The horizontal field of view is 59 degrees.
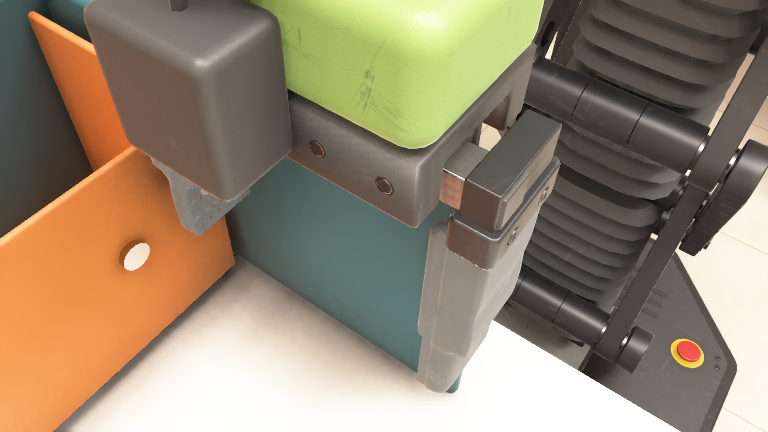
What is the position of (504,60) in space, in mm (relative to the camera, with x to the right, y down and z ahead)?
(24, -31, 138)

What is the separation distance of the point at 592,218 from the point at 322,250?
546mm

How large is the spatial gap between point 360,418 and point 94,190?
0.141 m

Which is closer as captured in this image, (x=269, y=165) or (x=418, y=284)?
(x=269, y=165)

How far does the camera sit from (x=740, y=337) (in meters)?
1.303

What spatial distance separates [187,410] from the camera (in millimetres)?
286

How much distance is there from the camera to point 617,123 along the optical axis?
572 millimetres

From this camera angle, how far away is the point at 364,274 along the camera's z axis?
270 mm

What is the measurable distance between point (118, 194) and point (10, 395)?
8.1 centimetres

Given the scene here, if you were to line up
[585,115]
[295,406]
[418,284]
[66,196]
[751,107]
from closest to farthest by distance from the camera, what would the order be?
[66,196] < [418,284] < [295,406] < [751,107] < [585,115]

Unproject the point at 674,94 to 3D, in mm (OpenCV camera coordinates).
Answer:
(259, -108, 605)

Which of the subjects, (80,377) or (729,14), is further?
(729,14)

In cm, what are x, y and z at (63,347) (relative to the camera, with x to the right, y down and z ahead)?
(-11.8, 4.9, 25.1)

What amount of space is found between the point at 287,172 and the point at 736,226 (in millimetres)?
1468

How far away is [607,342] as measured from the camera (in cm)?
76.1

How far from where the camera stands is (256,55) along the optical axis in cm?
12.3

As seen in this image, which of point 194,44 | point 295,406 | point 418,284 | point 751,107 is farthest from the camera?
point 751,107

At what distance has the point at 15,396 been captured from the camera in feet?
0.795

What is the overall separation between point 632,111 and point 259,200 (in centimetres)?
39.2

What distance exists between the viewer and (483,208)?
141 mm

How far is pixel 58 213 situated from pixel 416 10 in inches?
6.22

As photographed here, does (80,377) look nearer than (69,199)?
No

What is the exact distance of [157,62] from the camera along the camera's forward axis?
118 mm
